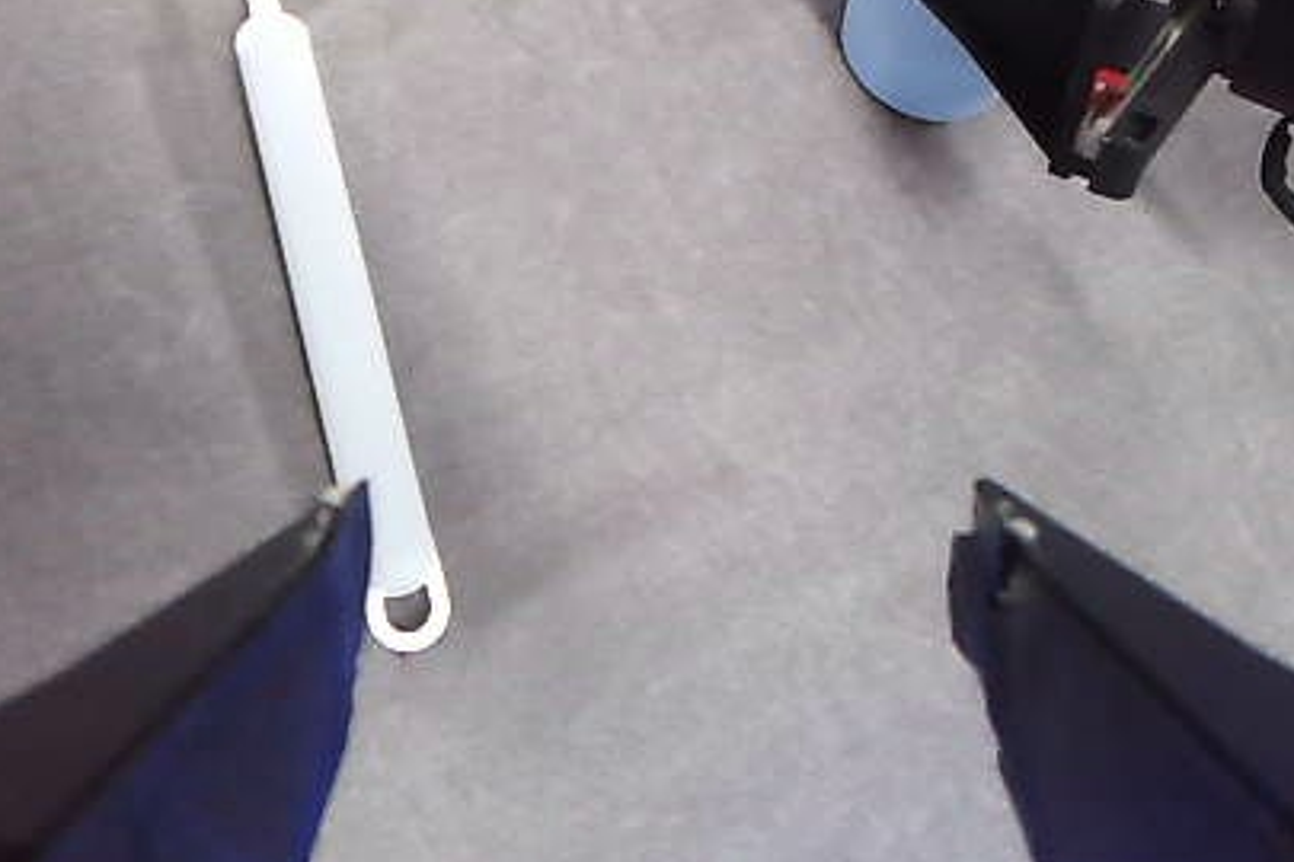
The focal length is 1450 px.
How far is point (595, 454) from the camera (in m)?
0.38
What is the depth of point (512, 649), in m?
0.35
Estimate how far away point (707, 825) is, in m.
0.34
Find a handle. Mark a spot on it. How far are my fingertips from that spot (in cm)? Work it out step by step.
Where the fingertips would meet: at (668, 534), depth ≈ 13.3 cm
Handle: at (273, 46), depth ≈ 38.0 cm
Forward = object depth - fingertip depth = 38.0 - 13.3 = 24.7 cm
Right of the fingertips ≈ -10.4 cm
Down from the fingertips ≈ -7.8 cm
Total distance = √(forward² + right² + down²) = √(24.7² + (-10.4)² + (-7.8)²) = 27.9 cm
